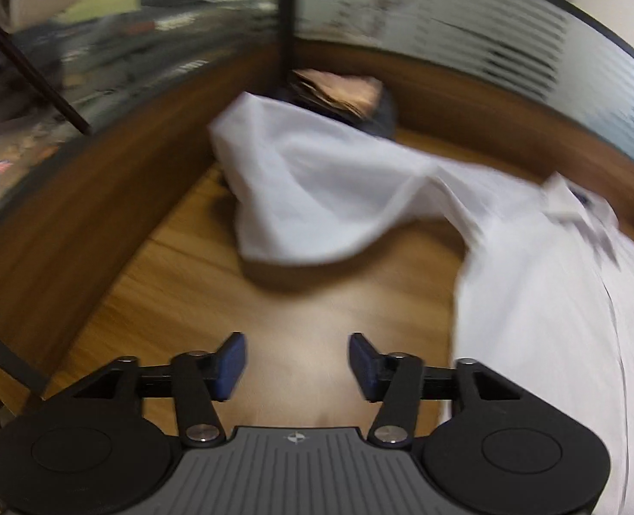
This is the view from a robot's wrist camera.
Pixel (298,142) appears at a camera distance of 29.0 cm.
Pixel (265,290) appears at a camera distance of 26.8 cm.
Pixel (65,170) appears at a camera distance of 17.2 cm.
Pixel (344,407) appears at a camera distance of 20.9 cm.
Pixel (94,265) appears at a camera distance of 22.2 cm.
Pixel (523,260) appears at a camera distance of 31.8 cm.
